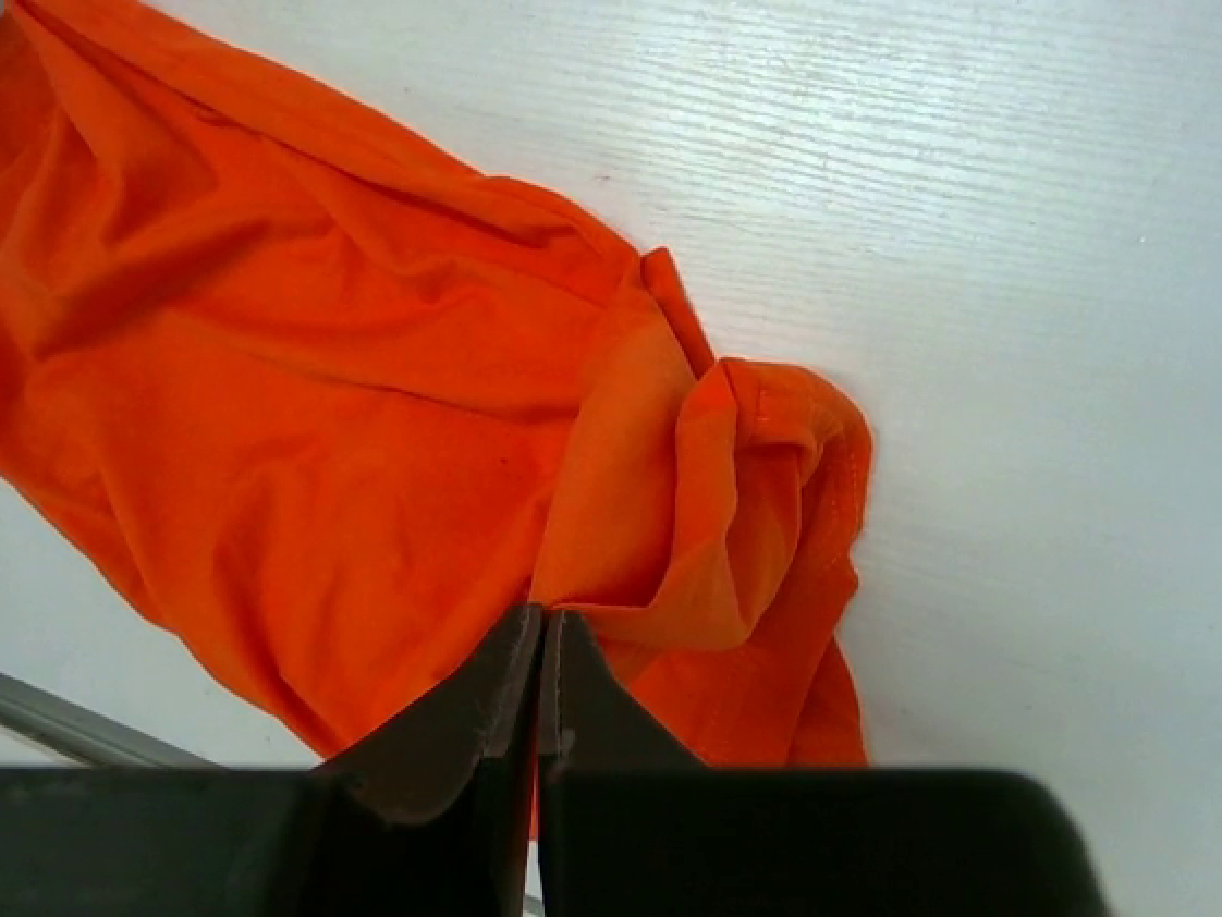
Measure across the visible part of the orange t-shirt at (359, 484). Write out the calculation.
True size ≈ 24.3 cm
Endpoints: (257, 704), (503, 180)
Size in pixels = √((503 - 257)² + (704 - 180)²) = 579 px
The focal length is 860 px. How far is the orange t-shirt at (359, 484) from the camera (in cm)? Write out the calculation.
Depth = focal length × true size / size in pixels = 860 × 24.3 / 579 = 36.1 cm
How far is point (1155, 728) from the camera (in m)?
0.282
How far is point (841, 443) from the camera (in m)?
0.290
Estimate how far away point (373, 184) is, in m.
0.334
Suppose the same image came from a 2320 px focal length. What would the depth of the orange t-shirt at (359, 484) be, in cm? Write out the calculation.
Depth = focal length × true size / size in pixels = 2320 × 24.3 / 579 = 97.4 cm
